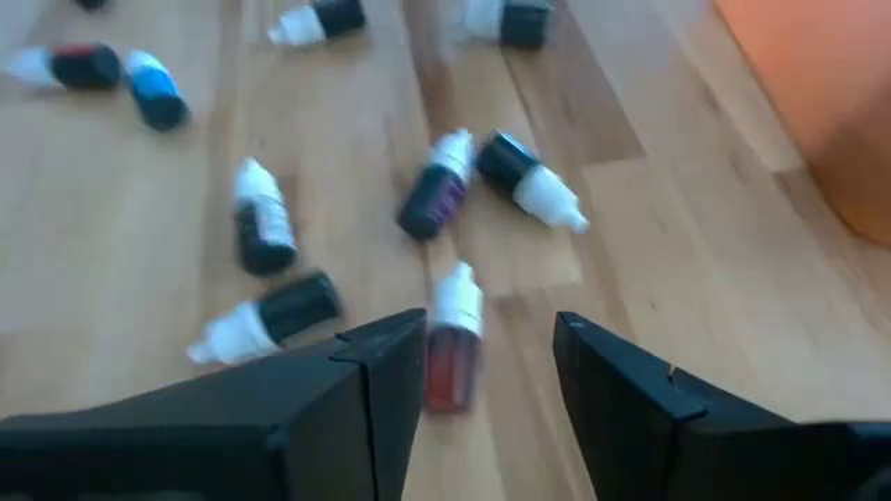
| the dropper bottle near x=515, y=173 forward offset from the jaw tips along the tool axis | 7.2 cm. |
| the dark food coloring bottle near x=435, y=201 forward offset from the jaw tips along the tool axis | 6.2 cm. |
| wrist-cam end effector alignment to the dark food coloring bottle near x=435, y=201 | 1.7 cm left; 1.6 cm up. |
| the dropper bottle near x=515, y=173 lateral offset relative to the gripper | 1.2 cm right. |
| in-hand camera vertical offset from the gripper axis to the dropper bottle near x=515, y=173 | 2.5 cm up. |
